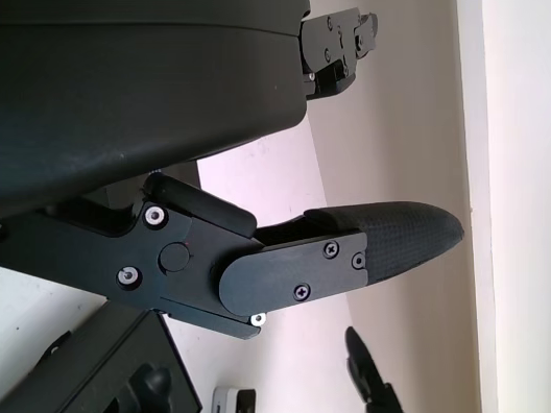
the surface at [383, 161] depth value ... 507 millimeters
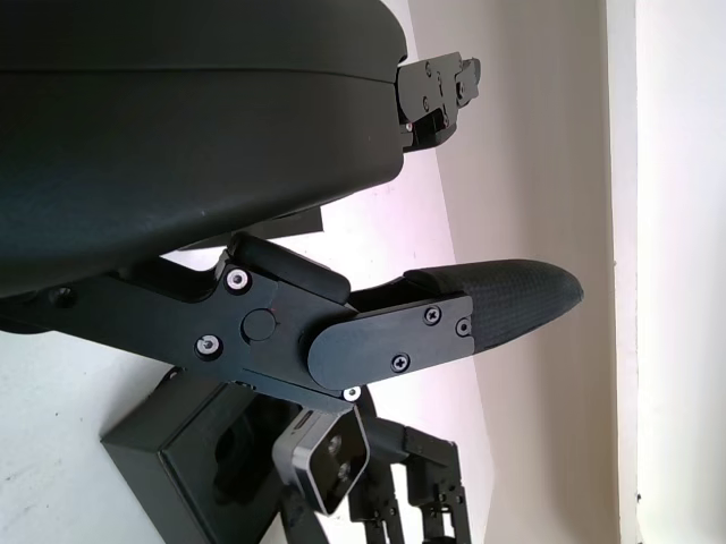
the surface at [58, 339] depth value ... 155 millimeters
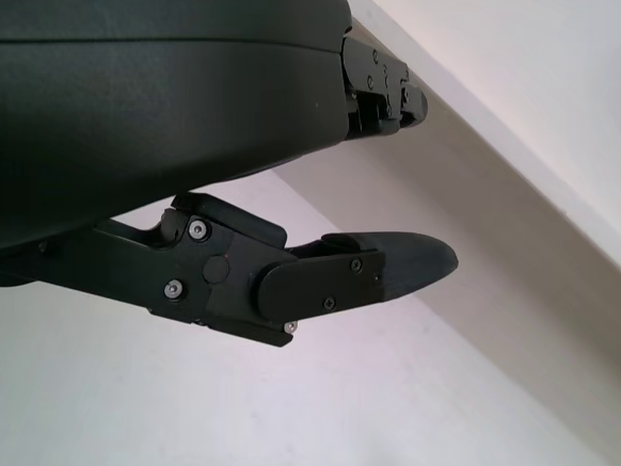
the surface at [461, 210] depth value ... 425 millimeters
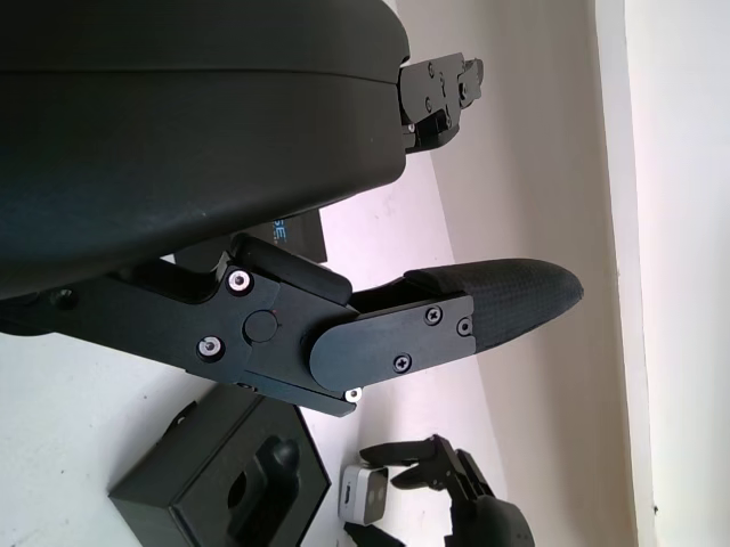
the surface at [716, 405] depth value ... 484 millimeters
